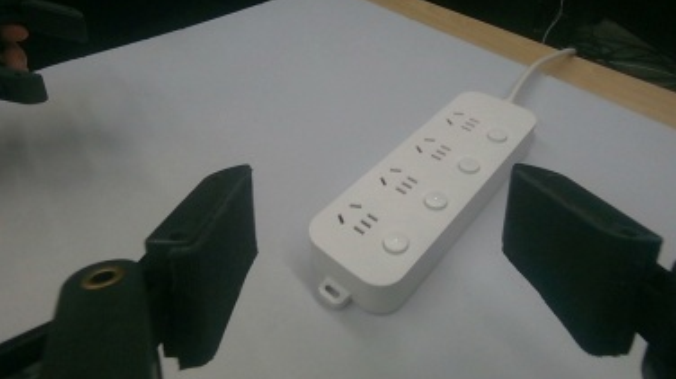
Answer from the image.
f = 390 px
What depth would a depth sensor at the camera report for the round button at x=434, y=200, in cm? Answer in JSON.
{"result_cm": 24.6}
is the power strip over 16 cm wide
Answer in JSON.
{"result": false}
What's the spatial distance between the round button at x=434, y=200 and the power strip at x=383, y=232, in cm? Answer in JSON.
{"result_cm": 4.1}
